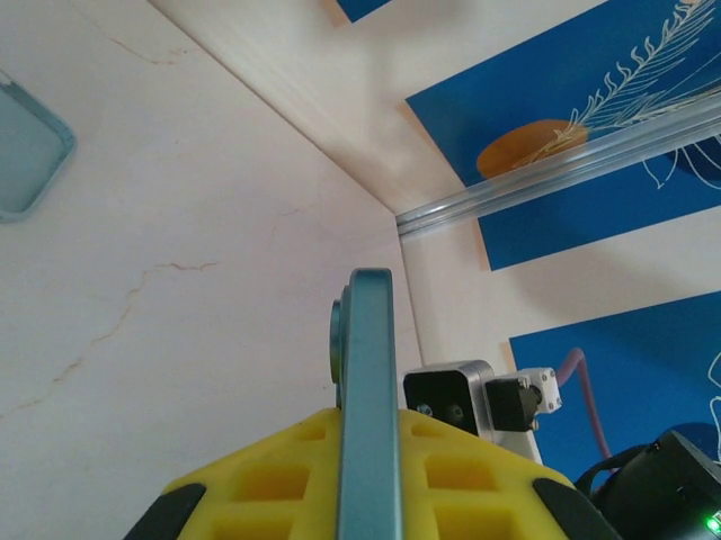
Compute the depth of the point at (15, 389) in camera coordinates. Measure in mm. A rough figure will do. Number only.
Answer:
203
Compute the depth of the point at (169, 17) in camera coordinates. Measure in mm. A rough figure will do. Number only.
Answer:
389
Compute the depth of the point at (112, 255) in camera coordinates. Measure in mm. A rough figure will do. Number only.
Answer:
267
